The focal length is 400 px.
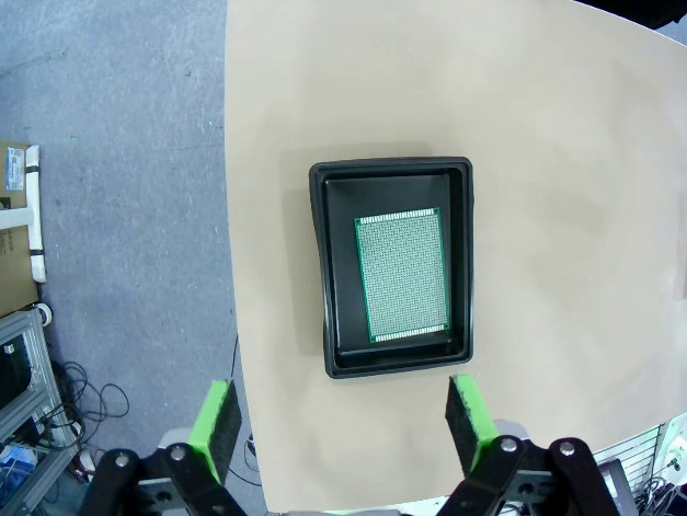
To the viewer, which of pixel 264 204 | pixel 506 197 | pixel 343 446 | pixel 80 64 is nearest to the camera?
pixel 264 204

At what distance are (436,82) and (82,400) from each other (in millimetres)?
1604

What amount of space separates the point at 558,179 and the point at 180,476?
0.41 meters

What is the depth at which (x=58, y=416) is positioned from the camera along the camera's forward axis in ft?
3.55

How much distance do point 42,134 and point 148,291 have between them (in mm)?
711

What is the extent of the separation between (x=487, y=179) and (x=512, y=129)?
5.9 centimetres

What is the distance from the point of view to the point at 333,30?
321 mm

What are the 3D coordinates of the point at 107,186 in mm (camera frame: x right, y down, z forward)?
(-775, -237, 1127)

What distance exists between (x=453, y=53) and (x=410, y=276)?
0.22m

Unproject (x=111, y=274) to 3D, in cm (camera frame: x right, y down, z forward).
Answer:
(-78.6, 5.3, 117.7)

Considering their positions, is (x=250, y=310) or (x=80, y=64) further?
(x=80, y=64)

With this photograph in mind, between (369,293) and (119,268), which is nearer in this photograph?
(369,293)

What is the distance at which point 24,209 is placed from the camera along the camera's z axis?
1.03 meters

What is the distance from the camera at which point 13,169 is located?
971mm

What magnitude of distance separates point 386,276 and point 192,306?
1024 millimetres

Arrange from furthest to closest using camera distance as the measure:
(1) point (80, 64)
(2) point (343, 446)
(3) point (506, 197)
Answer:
(1) point (80, 64), (2) point (343, 446), (3) point (506, 197)

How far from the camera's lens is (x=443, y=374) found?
1.265 ft

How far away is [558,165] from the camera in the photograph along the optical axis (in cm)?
36.4

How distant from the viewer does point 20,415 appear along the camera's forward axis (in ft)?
2.88

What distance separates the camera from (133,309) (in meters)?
1.21

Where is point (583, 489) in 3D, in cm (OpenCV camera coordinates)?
(5.8, 5.6, 7.1)

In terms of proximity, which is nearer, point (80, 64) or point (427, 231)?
point (427, 231)

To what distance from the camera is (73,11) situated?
3.231 ft
